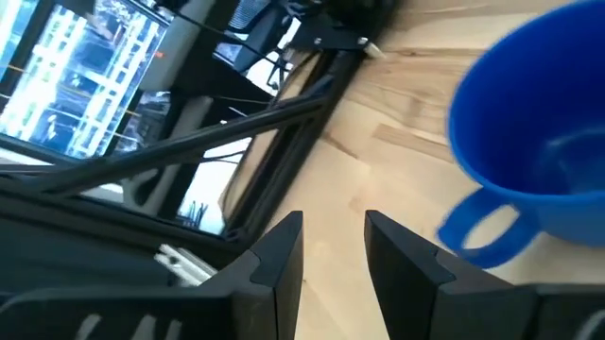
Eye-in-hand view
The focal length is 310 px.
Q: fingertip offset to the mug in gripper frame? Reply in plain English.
111 mm right, 20 mm up and 73 mm forward to reach the mug.
